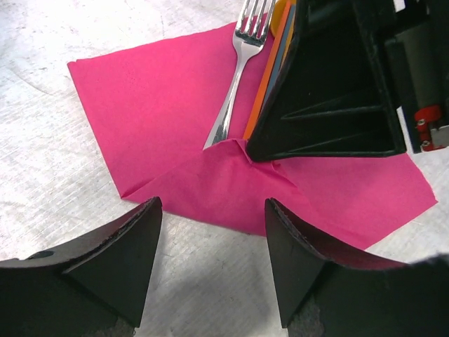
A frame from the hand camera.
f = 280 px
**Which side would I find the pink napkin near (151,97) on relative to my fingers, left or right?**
Left.

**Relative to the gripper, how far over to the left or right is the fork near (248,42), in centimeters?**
Right 2.3 cm.

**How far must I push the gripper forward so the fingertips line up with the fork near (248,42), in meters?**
~0.137 m.

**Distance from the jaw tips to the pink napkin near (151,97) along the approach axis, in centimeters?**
~8.1 cm.

